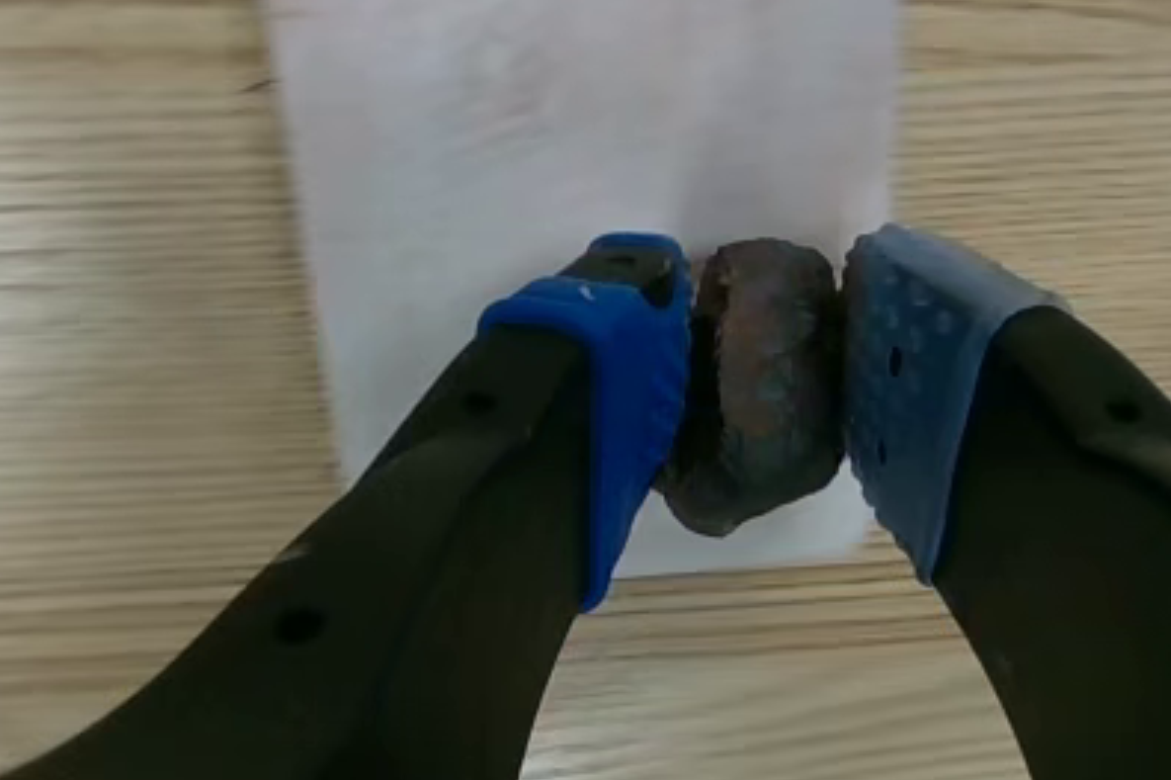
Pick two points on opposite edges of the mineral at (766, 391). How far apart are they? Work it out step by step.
Actual span: about 1.7 cm
Opposite edges: (696, 378), (839, 405)
Apparent span = sqrt((839 - 696)^2 + (405 - 378)^2) = 146 px
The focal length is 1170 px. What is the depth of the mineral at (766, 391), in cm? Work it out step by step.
Depth = focal length * actual span / apparent span = 1170 * 1.7 / 146 = 13.6 cm
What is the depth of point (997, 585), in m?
0.111
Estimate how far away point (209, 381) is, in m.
0.133
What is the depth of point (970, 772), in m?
0.170
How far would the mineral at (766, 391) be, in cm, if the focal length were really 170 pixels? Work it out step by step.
Depth = focal length * actual span / apparent span = 170 * 1.7 / 146 = 2.0 cm
